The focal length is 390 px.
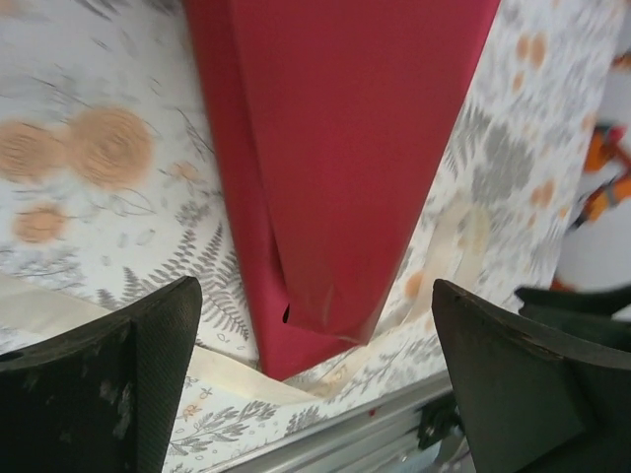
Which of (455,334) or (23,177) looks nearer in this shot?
(455,334)

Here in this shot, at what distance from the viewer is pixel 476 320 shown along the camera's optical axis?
10.6cm

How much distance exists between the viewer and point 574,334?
33.5 centimetres

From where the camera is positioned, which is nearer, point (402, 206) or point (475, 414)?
point (475, 414)

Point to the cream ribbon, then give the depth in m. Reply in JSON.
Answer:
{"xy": [233, 380], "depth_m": 0.312}

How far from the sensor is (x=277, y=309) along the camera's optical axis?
0.29 metres

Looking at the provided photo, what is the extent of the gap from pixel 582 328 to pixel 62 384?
1.269ft

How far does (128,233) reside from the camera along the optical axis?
0.24m

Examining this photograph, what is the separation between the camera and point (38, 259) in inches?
8.28

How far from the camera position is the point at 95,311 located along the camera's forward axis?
23.5 centimetres

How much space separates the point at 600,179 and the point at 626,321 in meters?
0.51

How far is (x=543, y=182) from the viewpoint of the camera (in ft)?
1.91

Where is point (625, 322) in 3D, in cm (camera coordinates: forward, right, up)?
(31.5, 25.8, -7.0)

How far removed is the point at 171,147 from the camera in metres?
0.24

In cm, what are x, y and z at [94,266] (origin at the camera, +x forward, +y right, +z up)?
(22.8, -12.9, -1.7)

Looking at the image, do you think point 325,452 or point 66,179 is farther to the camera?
point 325,452

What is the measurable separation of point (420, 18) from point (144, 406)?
0.28 metres

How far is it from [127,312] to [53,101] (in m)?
0.15
